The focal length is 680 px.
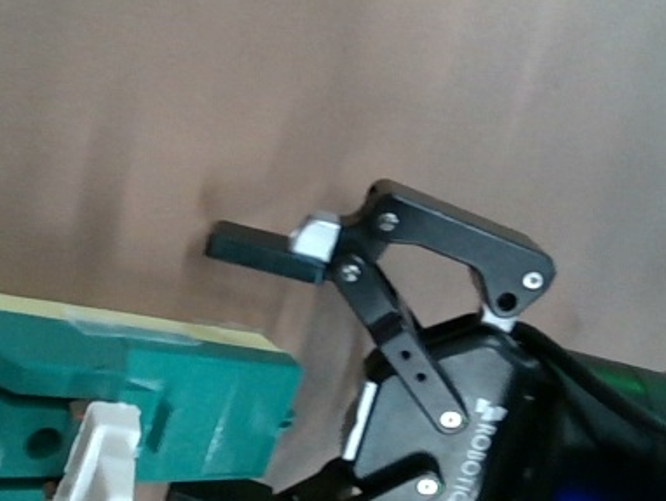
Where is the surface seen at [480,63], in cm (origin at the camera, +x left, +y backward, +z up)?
(-6.0, -28.1, 7.6)

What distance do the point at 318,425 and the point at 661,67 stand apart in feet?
0.861

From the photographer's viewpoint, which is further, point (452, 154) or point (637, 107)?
point (637, 107)

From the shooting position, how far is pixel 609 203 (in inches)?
14.74

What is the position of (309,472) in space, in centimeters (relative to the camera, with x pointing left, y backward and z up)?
(1.0, -29.2, -9.7)

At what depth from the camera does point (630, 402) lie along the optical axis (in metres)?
0.196

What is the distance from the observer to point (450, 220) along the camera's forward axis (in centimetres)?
19.2

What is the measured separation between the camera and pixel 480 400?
0.211 metres

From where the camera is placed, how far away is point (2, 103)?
0.578ft

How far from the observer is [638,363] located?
1.508 ft

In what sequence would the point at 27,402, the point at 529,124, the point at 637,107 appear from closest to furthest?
the point at 27,402
the point at 529,124
the point at 637,107

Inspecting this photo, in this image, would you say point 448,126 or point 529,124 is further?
point 529,124

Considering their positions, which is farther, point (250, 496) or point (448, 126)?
point (448, 126)

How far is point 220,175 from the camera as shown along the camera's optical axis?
22.3 centimetres

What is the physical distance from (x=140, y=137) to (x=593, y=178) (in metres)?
0.250

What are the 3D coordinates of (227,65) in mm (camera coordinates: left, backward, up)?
(33, -213, 58)

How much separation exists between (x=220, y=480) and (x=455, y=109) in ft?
0.563

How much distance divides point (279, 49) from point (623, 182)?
23.7cm

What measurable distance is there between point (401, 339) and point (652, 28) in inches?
9.80

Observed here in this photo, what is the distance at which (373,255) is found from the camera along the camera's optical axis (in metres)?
0.198

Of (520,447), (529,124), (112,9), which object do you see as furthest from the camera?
(529,124)

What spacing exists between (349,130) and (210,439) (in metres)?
0.120

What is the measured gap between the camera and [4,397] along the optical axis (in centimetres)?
15.5
